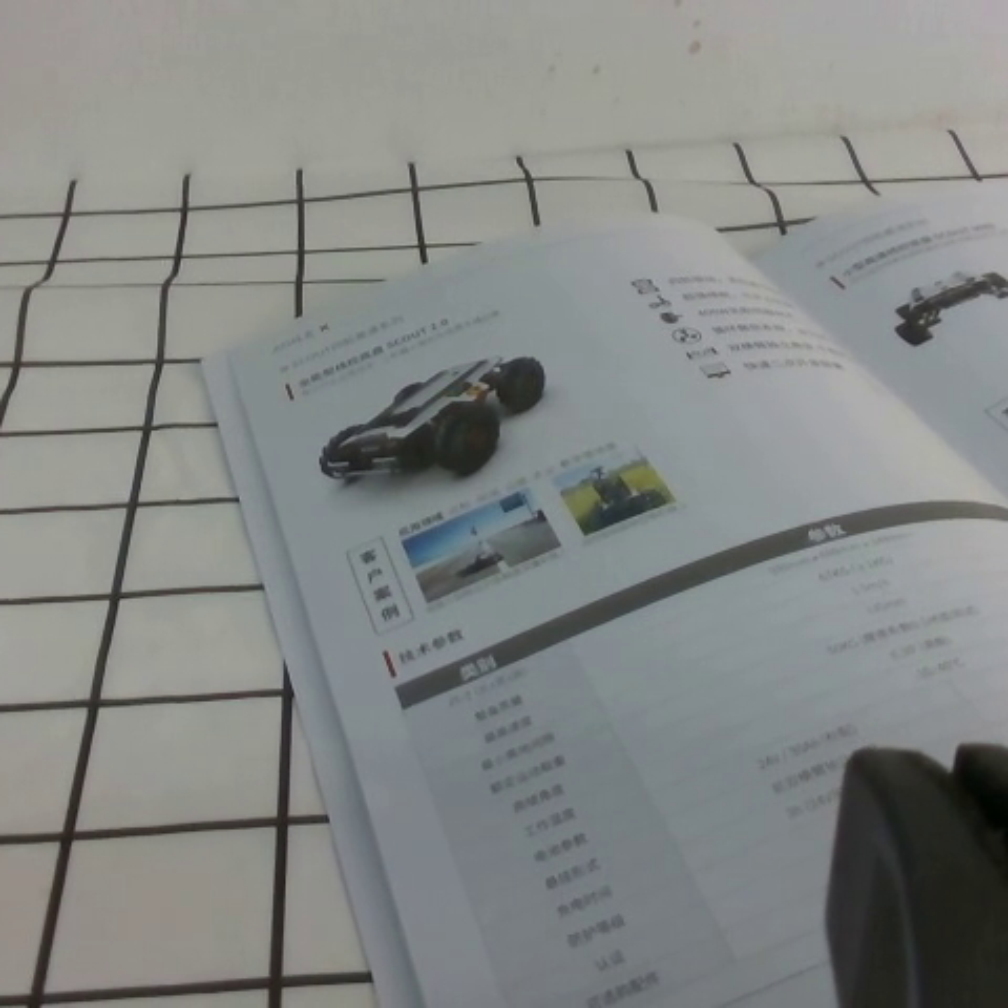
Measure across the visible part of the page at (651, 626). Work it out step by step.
Actual size ≈ 19.2 cm
Edge pixels: (346, 734), (1005, 501)
Apparent size = √((1005 - 346)² + (734 - 501)²) = 699 px
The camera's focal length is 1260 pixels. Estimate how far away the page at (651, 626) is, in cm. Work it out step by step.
Depth = focal length × actual size / apparent size = 1260 × 19.2 / 699 = 34.6 cm
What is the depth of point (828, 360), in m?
0.405
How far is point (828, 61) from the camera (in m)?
0.585
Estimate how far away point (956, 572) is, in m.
0.319
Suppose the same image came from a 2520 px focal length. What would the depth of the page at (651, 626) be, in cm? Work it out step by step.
Depth = focal length × actual size / apparent size = 2520 × 19.2 / 699 = 69.2 cm
